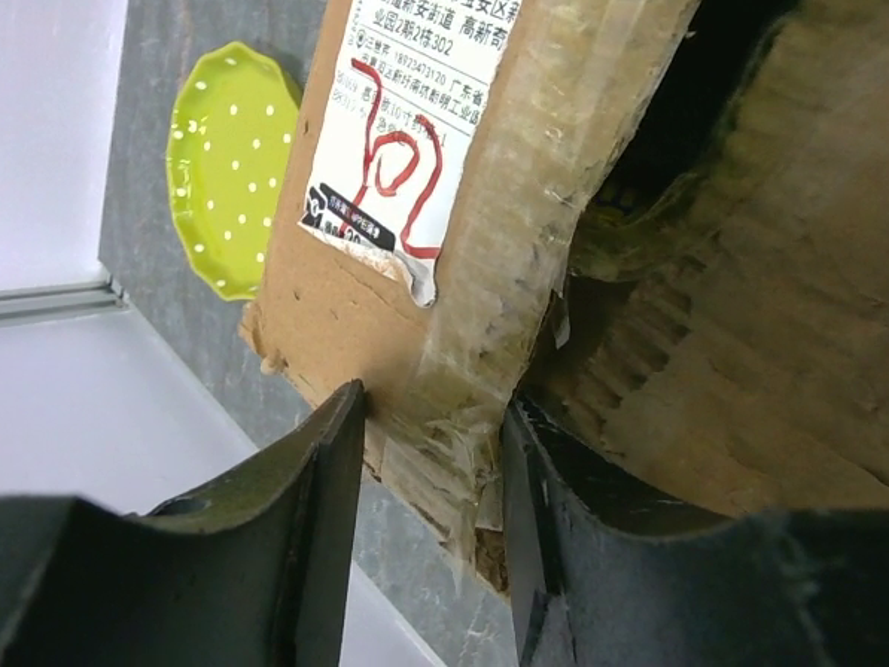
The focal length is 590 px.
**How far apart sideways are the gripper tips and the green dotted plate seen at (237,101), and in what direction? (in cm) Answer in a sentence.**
I need to move sideways to line up with the green dotted plate seen at (237,101), and the move is 15.5 centimetres to the left.

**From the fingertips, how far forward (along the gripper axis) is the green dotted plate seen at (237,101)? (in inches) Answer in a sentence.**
The green dotted plate seen at (237,101) lies ahead of the gripper tips, along the gripper axis, by 13.4 inches.

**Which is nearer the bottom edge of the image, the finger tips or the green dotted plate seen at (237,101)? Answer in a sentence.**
The finger tips are closer to the bottom edge than the green dotted plate seen at (237,101).

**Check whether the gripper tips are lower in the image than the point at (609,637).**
No.

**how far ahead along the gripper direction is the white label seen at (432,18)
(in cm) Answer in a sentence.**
The gripper's remaining advance to be level with the white label seen at (432,18) is 3.5 centimetres.

